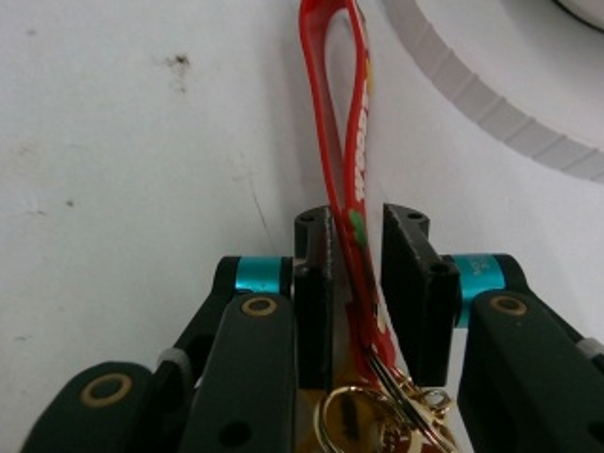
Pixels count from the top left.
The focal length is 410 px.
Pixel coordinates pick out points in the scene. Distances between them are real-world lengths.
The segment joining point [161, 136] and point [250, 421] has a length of 9 centimetres.
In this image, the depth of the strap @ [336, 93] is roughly 12 centimetres.
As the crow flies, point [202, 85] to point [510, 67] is 9 centimetres.
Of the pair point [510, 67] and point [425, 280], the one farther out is point [510, 67].
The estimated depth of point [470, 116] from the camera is 13 centimetres.
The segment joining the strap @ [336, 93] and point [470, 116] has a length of 4 centimetres.
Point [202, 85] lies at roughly 12 centimetres from the camera.
